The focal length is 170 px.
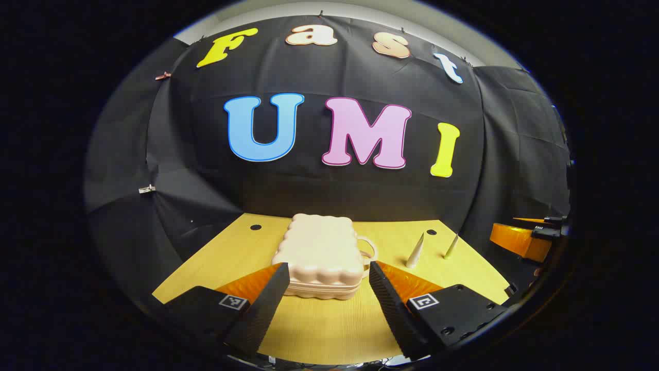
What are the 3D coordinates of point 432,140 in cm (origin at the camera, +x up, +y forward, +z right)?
(24.3, 60.2, 46.2)

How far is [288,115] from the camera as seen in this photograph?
0.550 metres

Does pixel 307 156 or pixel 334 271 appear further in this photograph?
pixel 307 156

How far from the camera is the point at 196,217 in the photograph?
2.096 feet

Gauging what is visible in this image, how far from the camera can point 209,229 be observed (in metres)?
0.688

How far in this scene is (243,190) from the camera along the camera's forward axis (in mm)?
694

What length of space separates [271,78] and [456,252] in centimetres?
110.6

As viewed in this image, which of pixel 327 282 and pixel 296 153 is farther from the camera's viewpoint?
pixel 296 153

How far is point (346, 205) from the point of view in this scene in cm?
73.7

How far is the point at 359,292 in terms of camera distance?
0.366 meters

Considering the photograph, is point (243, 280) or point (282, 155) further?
point (282, 155)

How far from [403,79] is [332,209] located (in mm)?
751

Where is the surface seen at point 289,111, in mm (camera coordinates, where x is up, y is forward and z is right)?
(333, 544, -146)

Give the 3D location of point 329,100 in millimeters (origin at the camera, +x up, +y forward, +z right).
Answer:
(381, 541, 5)

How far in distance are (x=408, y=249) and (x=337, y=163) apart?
48.8 cm

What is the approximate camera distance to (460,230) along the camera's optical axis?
32.62 inches

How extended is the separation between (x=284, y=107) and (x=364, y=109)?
305 mm

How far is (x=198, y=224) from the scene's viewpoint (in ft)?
2.134

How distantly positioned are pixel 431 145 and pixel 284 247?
28.45 inches

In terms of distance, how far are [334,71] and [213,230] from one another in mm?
1017

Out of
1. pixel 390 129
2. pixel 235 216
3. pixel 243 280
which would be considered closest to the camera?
pixel 243 280

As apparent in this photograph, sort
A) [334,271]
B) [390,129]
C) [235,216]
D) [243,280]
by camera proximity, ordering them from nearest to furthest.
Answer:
[243,280]
[334,271]
[390,129]
[235,216]

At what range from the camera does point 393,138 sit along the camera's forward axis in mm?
602
